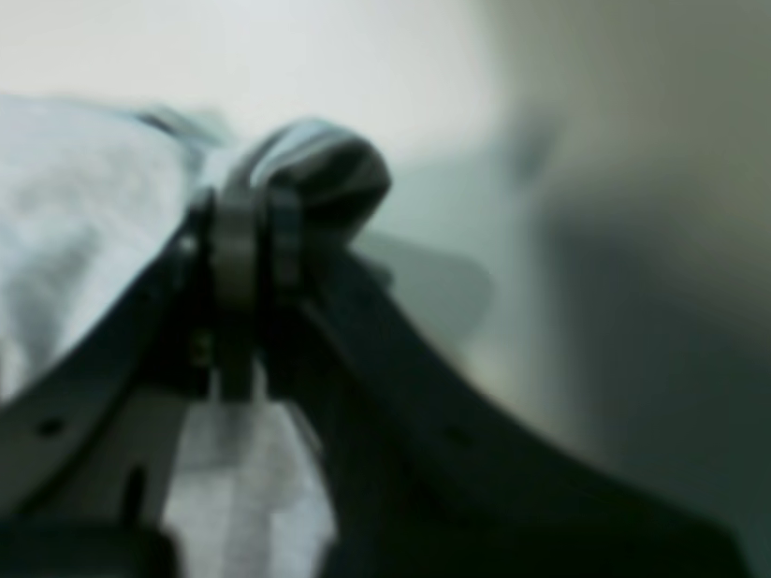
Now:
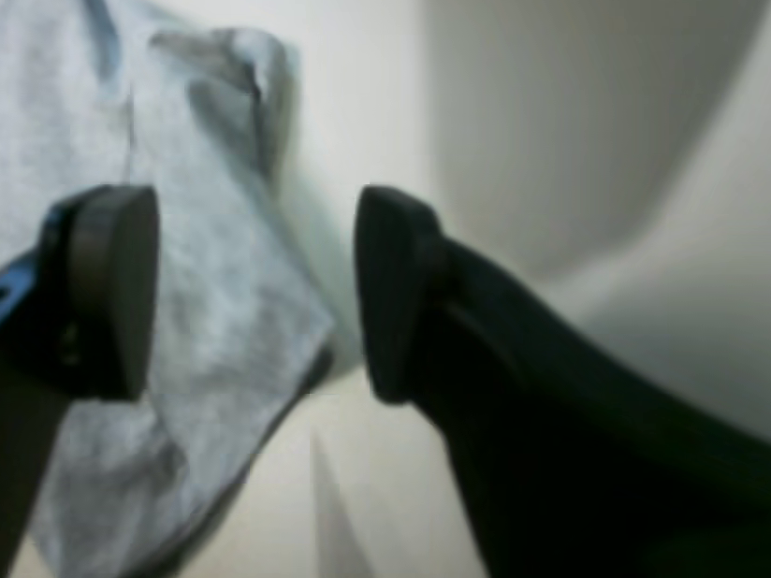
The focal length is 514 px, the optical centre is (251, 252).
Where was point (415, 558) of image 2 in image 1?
out of view
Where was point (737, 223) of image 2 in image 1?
out of view
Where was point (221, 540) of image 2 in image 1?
out of view
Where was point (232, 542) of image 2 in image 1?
out of view
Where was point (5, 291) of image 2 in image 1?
on the gripper
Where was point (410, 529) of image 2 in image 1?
out of view
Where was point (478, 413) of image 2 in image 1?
on the gripper
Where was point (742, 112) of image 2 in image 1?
out of view
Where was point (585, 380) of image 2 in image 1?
on the gripper
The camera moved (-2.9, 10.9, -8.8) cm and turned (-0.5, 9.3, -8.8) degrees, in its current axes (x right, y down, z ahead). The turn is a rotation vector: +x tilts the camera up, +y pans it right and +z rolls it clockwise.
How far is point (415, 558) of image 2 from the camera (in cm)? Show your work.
In image 1: out of view, so can't triangulate
Estimated depth ≈ 16.8 cm
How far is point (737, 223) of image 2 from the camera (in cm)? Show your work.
In image 1: out of view, so can't triangulate
Estimated depth ≈ 16.1 cm
